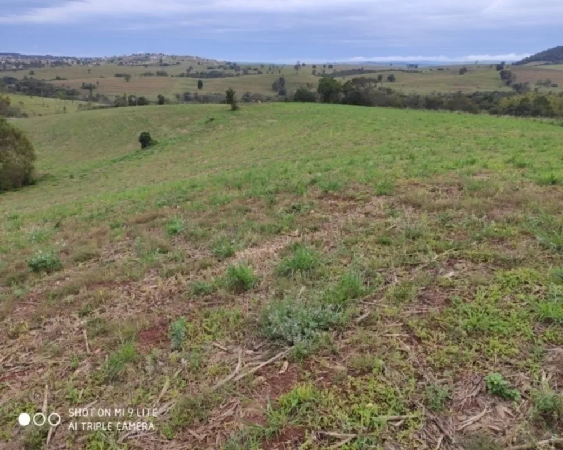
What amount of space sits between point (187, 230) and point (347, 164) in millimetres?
5669

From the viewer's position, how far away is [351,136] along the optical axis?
19844 millimetres

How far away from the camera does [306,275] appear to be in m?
4.14

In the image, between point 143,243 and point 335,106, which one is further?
point 335,106

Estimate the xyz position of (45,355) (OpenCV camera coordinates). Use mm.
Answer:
(-2196, 1217, 3408)

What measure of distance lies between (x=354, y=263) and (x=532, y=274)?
175 cm

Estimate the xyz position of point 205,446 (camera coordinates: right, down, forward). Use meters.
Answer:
(-0.50, 1.47, 2.42)

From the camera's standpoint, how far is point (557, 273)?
3564 millimetres

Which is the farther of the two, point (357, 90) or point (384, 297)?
point (357, 90)

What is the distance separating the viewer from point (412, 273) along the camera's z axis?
13.0ft

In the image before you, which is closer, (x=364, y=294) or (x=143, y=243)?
(x=364, y=294)

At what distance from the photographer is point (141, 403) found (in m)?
2.78

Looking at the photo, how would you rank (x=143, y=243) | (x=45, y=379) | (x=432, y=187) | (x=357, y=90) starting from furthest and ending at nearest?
(x=357, y=90) > (x=432, y=187) > (x=143, y=243) > (x=45, y=379)

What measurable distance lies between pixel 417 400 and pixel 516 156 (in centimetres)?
832

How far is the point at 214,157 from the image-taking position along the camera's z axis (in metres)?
23.8

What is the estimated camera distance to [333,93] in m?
52.1

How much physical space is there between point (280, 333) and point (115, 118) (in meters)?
56.8

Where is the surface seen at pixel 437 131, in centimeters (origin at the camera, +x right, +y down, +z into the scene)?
(706, -424, 1656)

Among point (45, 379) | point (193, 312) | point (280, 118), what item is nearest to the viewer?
point (45, 379)

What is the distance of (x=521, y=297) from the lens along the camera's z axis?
11.0 ft

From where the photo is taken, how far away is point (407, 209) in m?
5.69

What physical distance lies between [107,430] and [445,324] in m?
2.78

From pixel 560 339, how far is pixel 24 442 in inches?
160
